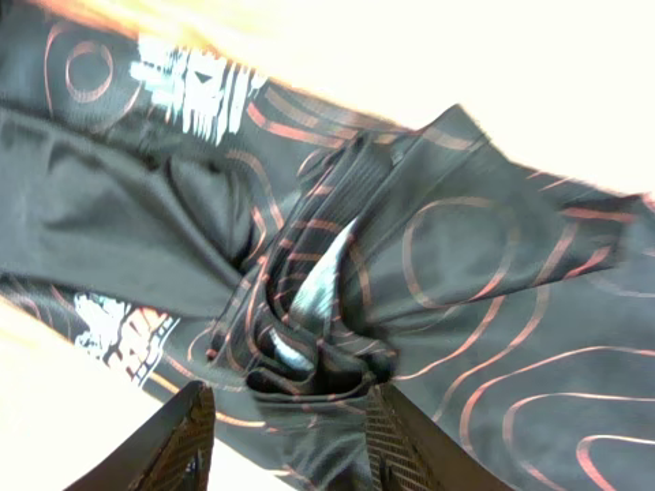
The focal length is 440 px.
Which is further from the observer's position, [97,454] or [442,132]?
[97,454]

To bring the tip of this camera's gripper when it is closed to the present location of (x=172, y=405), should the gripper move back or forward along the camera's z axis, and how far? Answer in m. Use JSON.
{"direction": "back", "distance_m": 0.018}

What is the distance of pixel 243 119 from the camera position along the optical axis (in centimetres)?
21.9

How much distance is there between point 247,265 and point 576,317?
0.483 ft

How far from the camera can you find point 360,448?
211 mm

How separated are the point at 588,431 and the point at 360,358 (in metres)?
0.103

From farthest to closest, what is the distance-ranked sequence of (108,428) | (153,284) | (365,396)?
1. (108,428)
2. (153,284)
3. (365,396)

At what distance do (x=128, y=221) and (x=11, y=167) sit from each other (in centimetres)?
7.6

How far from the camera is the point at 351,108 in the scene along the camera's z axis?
0.212 m

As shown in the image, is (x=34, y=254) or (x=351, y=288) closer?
(x=351, y=288)

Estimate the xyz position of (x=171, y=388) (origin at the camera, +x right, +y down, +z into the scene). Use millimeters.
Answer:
(-87, 79, 240)

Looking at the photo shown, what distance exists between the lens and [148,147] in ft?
0.664

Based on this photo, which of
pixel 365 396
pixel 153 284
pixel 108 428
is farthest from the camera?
pixel 108 428

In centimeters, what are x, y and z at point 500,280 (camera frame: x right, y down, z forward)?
(7.6, 1.5, 20.4)

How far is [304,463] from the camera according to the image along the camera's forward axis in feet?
0.723

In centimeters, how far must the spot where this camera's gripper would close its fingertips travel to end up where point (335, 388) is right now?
11.0

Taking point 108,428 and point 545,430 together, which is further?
point 108,428

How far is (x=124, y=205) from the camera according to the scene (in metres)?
0.210

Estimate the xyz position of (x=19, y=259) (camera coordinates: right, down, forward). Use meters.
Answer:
(-0.172, 0.008, 0.233)

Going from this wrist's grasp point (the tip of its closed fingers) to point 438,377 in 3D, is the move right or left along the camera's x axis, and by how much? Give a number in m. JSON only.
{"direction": "right", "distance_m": 0.060}

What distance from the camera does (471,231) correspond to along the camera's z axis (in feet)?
0.673

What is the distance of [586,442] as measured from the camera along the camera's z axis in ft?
0.663

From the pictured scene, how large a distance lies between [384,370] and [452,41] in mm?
151

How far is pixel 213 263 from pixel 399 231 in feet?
0.289

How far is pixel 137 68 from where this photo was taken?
216mm

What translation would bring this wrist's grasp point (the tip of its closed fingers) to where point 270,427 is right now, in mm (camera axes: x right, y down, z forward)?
(-21, 59, 131)

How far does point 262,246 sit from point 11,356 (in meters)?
0.188
